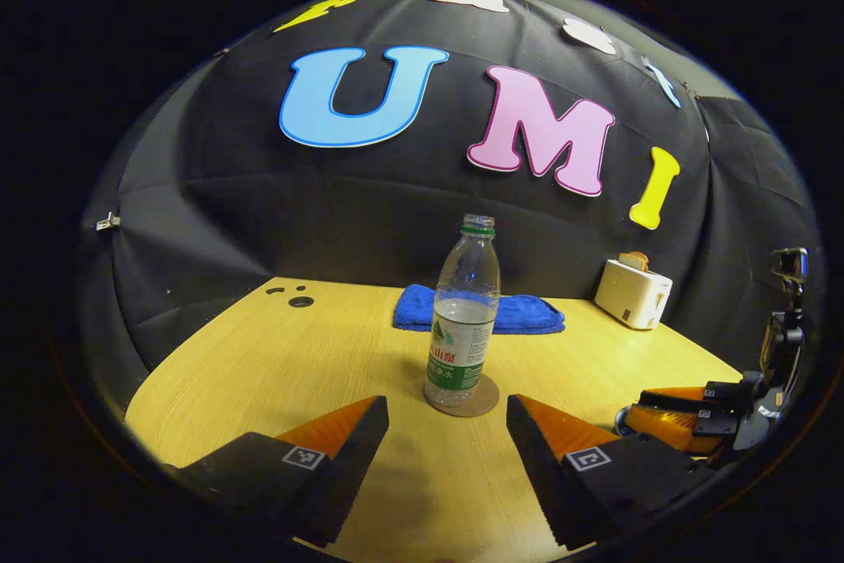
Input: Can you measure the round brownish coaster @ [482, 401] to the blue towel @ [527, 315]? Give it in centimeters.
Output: 26.5 centimeters
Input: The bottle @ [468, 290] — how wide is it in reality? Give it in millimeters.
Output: 57 millimeters
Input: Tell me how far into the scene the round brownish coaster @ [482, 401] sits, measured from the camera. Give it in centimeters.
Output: 26.4 centimeters
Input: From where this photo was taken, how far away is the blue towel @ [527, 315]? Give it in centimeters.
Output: 48.0 centimeters
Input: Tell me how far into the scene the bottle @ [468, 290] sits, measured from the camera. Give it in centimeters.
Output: 20.9 centimeters
